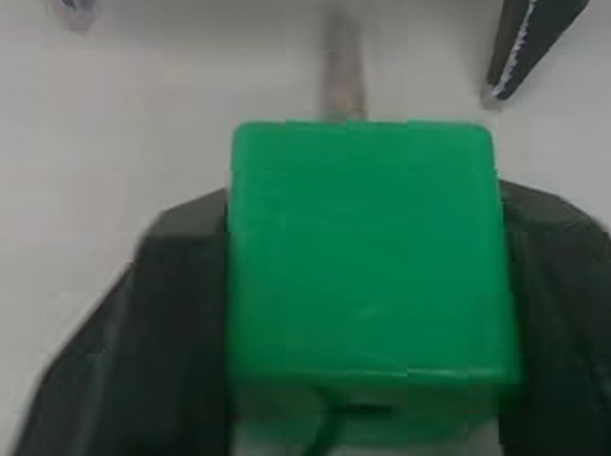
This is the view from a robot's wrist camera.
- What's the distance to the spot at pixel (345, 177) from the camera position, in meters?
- About 0.079 m
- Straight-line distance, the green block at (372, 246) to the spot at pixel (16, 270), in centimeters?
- About 5.4 cm
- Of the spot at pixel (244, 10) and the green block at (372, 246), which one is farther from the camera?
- The spot at pixel (244, 10)
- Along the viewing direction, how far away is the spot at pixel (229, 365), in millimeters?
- About 72 mm
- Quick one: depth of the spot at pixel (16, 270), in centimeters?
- About 10.3 cm
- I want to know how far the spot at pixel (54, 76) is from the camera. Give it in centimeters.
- About 11.7 cm
